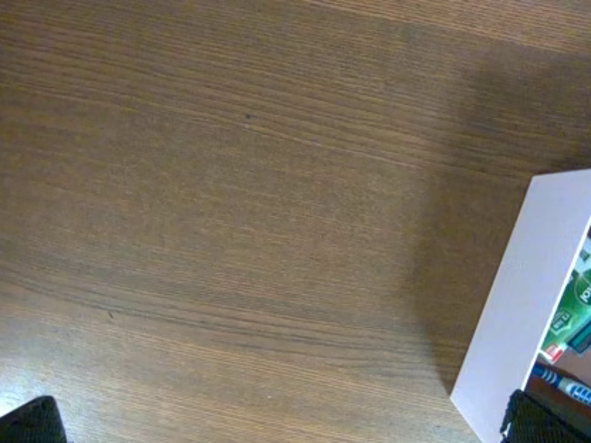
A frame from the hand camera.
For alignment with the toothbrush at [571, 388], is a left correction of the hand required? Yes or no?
no
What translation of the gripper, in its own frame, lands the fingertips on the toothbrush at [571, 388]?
223 millimetres right, 182 millimetres down and 211 millimetres forward
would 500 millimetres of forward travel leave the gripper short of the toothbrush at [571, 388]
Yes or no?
no
